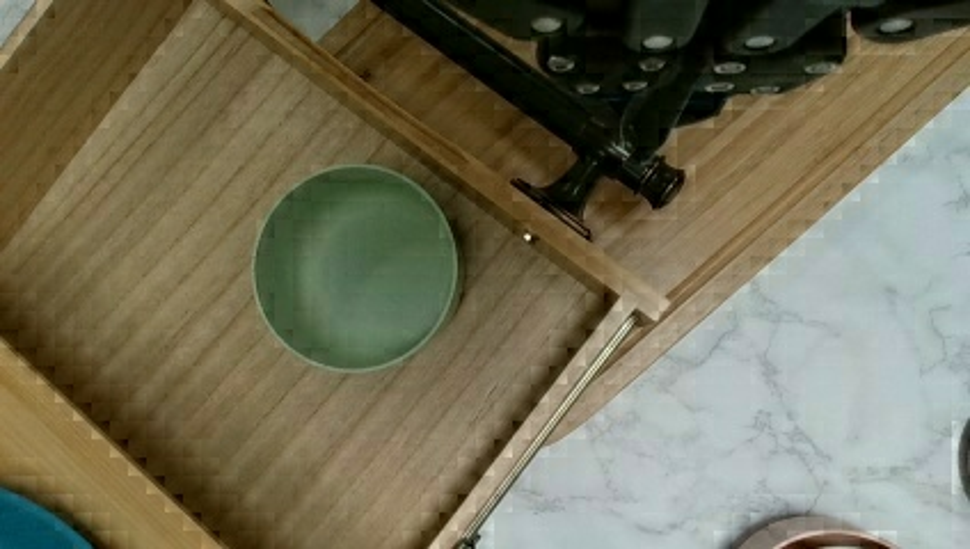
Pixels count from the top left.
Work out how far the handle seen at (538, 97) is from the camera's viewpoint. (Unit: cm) 36.7
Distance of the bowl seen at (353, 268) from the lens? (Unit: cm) 41.9
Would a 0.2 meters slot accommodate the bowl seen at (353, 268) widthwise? yes
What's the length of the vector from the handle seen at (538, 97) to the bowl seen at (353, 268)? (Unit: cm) 14.9
